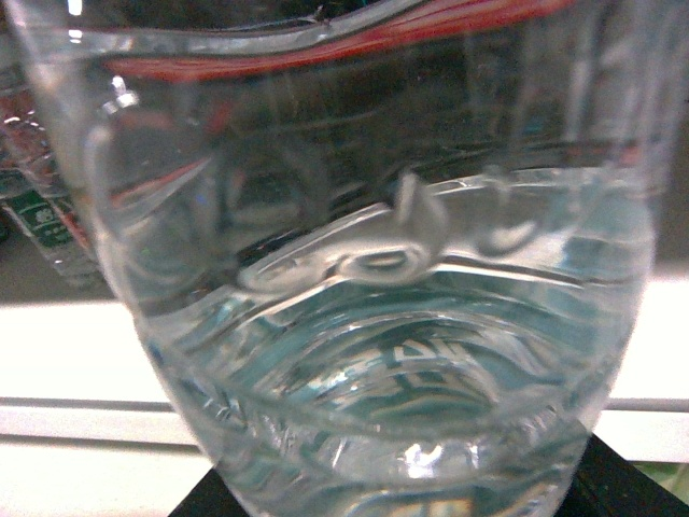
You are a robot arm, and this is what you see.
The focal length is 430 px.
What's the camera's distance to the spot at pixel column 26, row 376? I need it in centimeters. 34.9 centimeters
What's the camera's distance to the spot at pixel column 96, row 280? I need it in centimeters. 41.8 centimeters
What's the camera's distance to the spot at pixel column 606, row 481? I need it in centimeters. 6.7 centimeters
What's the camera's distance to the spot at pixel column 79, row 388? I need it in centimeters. 32.7 centimeters
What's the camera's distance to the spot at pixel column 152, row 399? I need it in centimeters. 30.5 centimeters
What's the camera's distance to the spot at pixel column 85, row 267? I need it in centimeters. 40.6 centimeters
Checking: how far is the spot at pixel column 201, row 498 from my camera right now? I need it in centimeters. 7.3 centimeters
